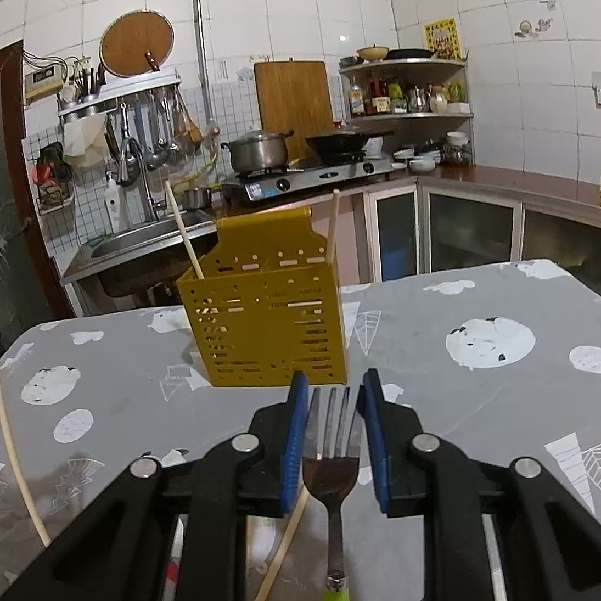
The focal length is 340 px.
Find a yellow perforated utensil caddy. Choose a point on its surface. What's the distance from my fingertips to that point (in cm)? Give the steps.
Where the fingertips would meet: at (335, 383), depth ≈ 12.9 cm
Yellow perforated utensil caddy: at (272, 326), depth ≈ 31.5 cm
Forward = object depth − fingertip depth = 31.5 − 12.9 = 18.6 cm
Right of the fingertips ≈ -5.8 cm
Down from the fingertips ≈ -0.3 cm
Straight-line distance = √(forward² + right² + down²) = √(18.6² + (-5.8)² + (-0.3)²) = 19.5 cm
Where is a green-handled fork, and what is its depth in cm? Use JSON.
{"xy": [332, 468], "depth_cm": 10.3}
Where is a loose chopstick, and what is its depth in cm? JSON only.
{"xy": [277, 562], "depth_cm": 17.1}
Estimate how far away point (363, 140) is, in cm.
143.1
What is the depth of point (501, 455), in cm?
22.7
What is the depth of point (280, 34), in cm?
144.5
